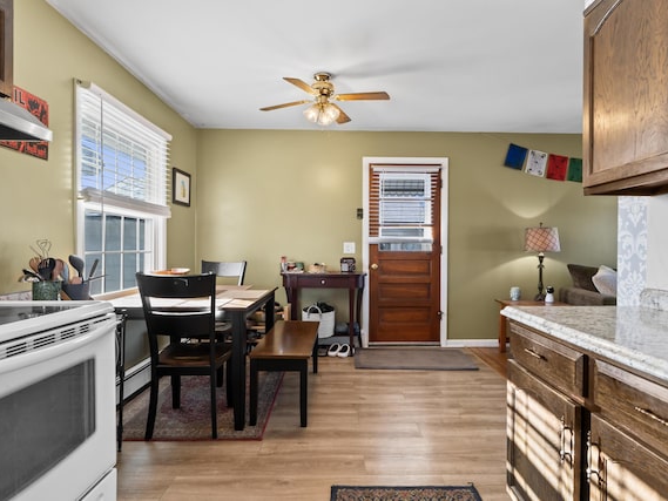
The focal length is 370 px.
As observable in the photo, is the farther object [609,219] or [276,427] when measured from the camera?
[609,219]

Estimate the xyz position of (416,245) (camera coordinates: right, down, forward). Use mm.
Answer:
(961, -55, 4294)

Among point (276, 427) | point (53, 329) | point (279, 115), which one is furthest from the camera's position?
point (279, 115)

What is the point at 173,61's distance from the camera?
279 cm

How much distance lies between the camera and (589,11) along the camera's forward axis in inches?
56.4

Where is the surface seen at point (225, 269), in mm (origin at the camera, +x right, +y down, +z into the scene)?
(-1002, 175, 3522)

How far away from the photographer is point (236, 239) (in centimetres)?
433

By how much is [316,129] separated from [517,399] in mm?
3553

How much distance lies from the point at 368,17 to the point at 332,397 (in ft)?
8.44

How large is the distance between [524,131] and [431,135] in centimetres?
107

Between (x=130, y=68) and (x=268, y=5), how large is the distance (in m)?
1.40

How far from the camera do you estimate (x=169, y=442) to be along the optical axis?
2200 millimetres

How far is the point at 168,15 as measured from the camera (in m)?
2.25

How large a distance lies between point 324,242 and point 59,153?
2598 mm

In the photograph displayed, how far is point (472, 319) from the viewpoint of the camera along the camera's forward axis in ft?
14.0

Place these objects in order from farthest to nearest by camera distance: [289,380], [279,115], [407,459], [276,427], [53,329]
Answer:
[279,115] → [289,380] → [276,427] → [407,459] → [53,329]

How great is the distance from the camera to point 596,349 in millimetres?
989

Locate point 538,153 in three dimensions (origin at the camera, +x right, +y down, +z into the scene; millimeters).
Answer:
(2374, -1131, 4220)

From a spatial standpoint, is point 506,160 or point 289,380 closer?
point 289,380

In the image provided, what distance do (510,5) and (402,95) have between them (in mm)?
1297

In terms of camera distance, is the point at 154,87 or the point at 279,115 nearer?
the point at 154,87

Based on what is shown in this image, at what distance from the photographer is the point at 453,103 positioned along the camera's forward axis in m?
3.47

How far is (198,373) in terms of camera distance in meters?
2.19
